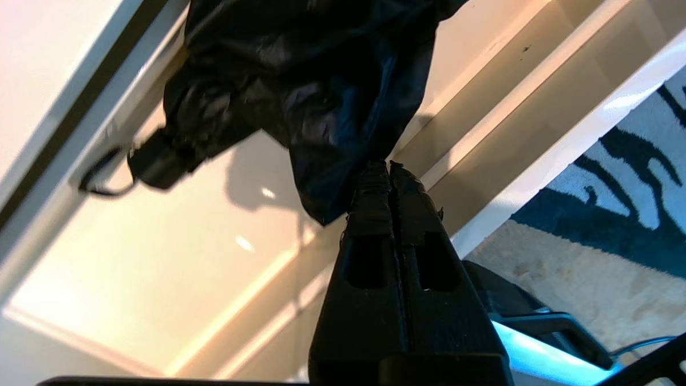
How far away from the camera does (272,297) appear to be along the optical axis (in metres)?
0.338

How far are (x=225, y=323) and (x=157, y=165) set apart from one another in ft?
0.596

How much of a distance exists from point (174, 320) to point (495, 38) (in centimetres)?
38.4

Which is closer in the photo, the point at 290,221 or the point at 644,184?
the point at 290,221

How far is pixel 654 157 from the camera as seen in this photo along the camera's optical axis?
67.4 centimetres

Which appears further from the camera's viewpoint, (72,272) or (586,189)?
(586,189)

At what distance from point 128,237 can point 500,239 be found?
25.64 inches

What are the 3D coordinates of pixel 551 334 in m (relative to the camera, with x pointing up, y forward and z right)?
(-0.194, 0.494, 0.287)

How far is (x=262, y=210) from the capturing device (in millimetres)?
319

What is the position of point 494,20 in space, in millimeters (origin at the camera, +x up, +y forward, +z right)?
(129, 271, 113)

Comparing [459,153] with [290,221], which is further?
[290,221]

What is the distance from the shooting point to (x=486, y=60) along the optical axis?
0.283m

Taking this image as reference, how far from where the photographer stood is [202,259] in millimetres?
337

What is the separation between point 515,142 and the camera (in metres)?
0.221

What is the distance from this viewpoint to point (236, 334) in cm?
35.0

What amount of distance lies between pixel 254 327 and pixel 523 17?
0.340 meters

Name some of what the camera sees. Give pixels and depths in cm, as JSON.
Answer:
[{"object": "patterned rug", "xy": [632, 203], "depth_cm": 70.9}]

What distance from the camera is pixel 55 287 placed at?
0.344m
